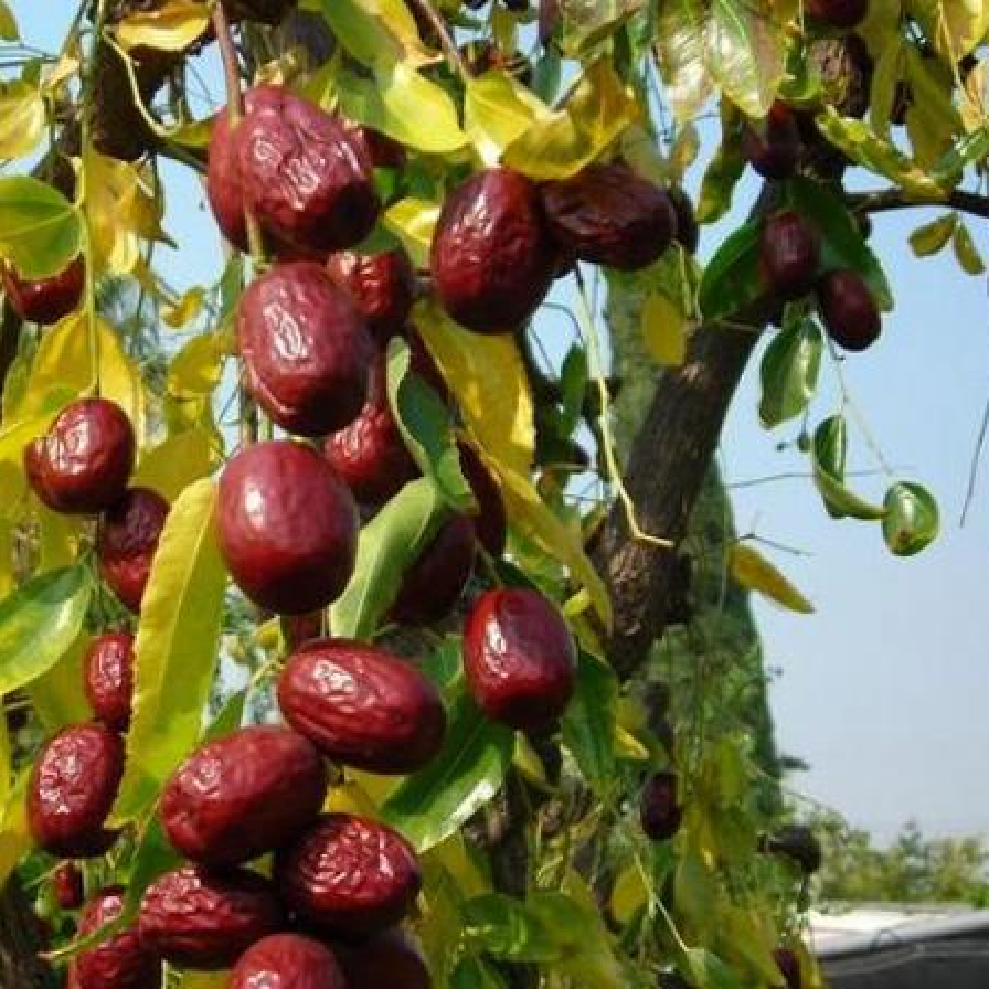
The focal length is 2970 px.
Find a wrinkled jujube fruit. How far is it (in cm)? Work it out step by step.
Pixel: (303, 349)
Endpoints: (281, 263), (327, 433)
Size in the image = sqrt((327 - 281)**2 + (433 - 263)**2) = 176 px
Real size ~ 3.3 cm
Distance = focal length * real size / size in the image = 2970 * 3.3 / 176 = 55.7 cm
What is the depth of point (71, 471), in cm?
62.2
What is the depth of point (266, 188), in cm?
56.4
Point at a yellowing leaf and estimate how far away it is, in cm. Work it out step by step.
Pixel: (173, 650)
Endpoints: (137, 817), (204, 477)
Size in the image = sqrt((204 - 137)**2 + (817 - 477)**2) = 347 px
Real size ~ 6.8 cm
Distance = focal length * real size / size in the image = 2970 * 6.8 / 347 = 58.2 cm
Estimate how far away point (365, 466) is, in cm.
61.6
